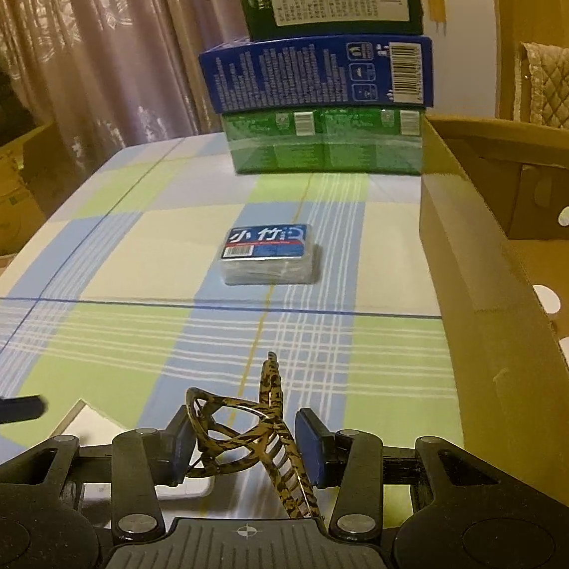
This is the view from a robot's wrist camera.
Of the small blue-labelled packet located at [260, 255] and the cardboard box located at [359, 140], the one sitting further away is the cardboard box.
